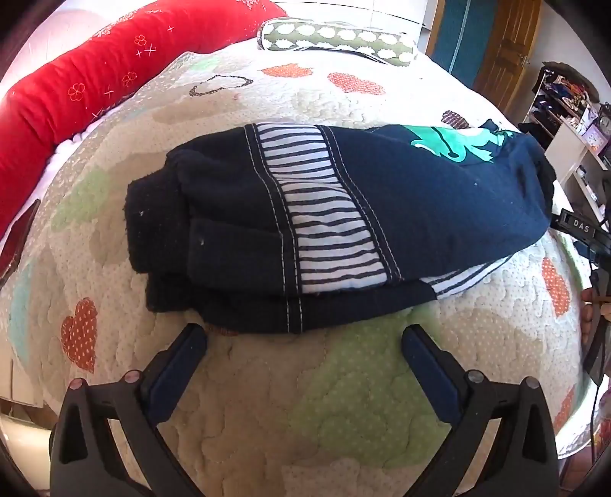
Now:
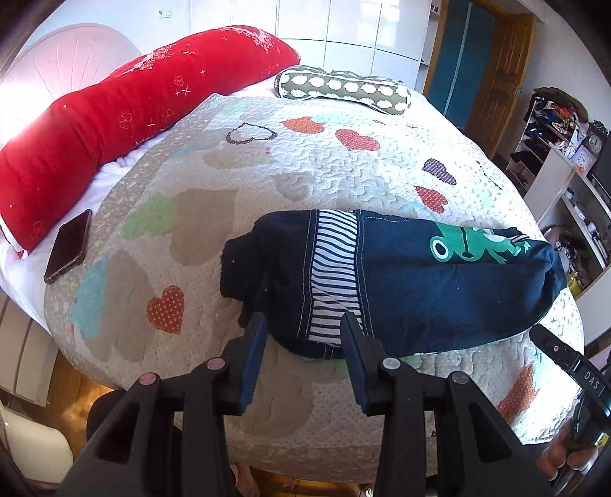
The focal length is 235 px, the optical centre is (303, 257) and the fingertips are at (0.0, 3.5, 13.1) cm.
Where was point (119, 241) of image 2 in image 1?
[47, 235]
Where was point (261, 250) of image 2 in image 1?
[180, 189]
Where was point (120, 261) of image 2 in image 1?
[43, 264]
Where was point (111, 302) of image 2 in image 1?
[32, 321]
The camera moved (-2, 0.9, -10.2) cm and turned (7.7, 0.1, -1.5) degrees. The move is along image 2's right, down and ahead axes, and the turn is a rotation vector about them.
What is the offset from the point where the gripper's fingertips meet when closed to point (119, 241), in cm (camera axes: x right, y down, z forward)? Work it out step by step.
In image 1: (47, 235)
Lens distortion: too large to triangulate
Estimated depth: about 22.6 cm
Right of the camera: about -23.0 cm
Down from the camera: about -2.0 cm
Offset = (right, down, depth) - fingertips = (-23.0, -2.0, 22.6) - (0.0, 3.5, 13.1) = (-23.0, -5.5, 9.5) cm
Between the fingers? no
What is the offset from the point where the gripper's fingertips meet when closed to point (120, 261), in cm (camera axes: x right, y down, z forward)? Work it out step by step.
In image 1: (43, 264)
Lens distortion: too large to triangulate
Estimated depth: about 20.8 cm
Right of the camera: about -21.0 cm
Down from the camera: about 0.5 cm
Offset = (right, down, depth) - fingertips = (-21.0, 0.5, 20.8) - (0.0, 3.5, 13.1) = (-21.0, -3.0, 7.7) cm
Between the fingers? no
